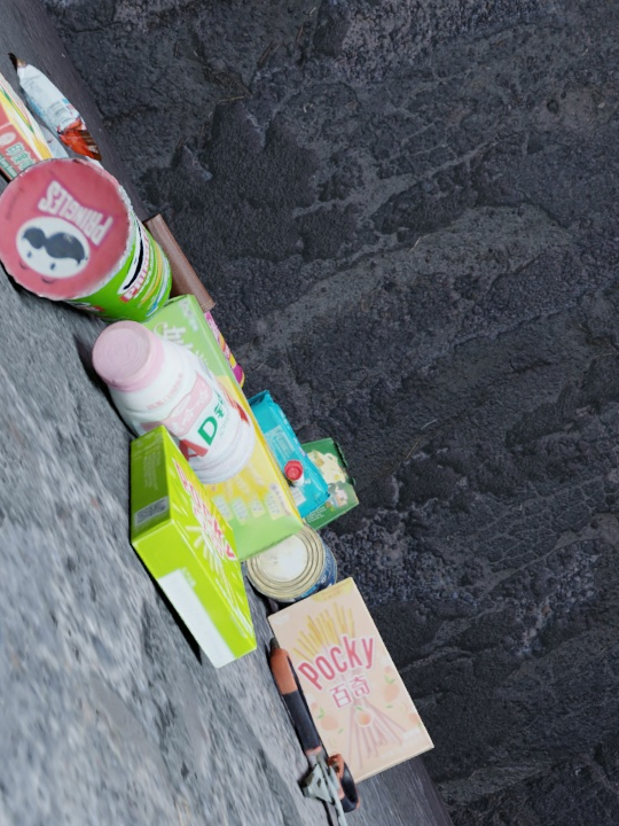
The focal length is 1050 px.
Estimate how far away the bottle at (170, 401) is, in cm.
70.1
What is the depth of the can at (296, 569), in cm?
97.4
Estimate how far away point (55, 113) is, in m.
0.833
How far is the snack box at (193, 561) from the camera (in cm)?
59.0
